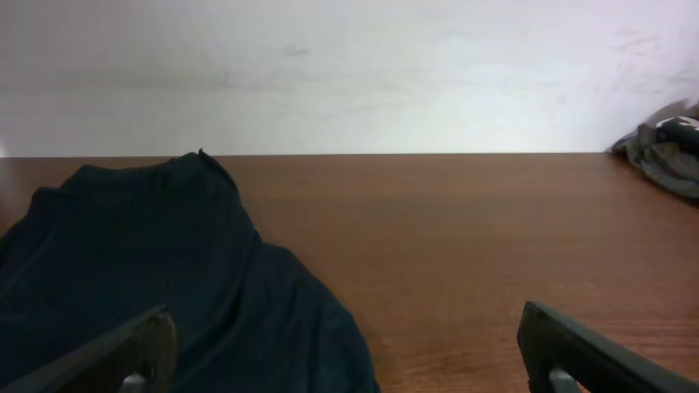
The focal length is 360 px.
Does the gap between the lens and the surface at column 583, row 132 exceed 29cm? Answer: Yep.
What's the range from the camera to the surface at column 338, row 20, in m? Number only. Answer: 0.526
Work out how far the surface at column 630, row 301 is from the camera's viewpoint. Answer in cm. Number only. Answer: 33.8
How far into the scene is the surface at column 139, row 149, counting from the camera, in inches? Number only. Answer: 23.9
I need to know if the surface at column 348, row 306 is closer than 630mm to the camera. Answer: Yep.
